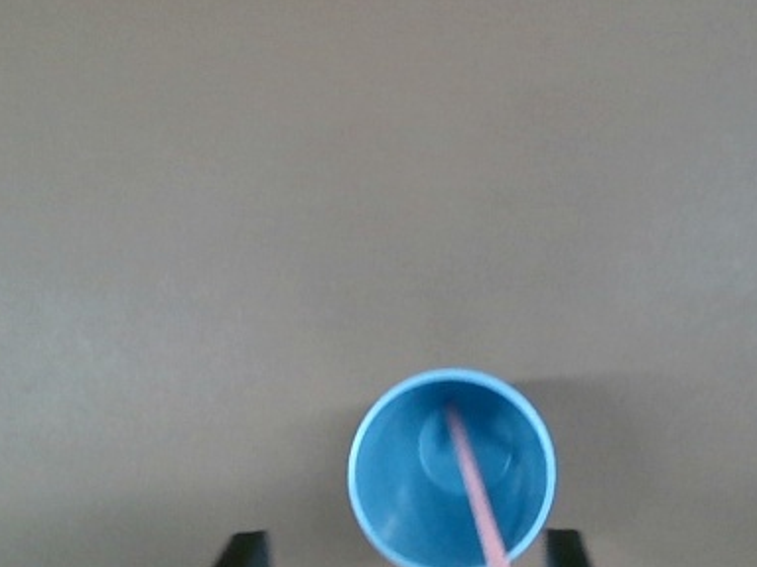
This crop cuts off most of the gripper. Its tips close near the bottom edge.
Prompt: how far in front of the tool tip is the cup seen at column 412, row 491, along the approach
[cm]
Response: 18.3

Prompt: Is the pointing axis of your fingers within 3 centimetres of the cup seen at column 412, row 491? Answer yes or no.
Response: No.

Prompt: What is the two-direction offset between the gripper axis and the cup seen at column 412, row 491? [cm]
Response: 0.8 left; 5.6 down

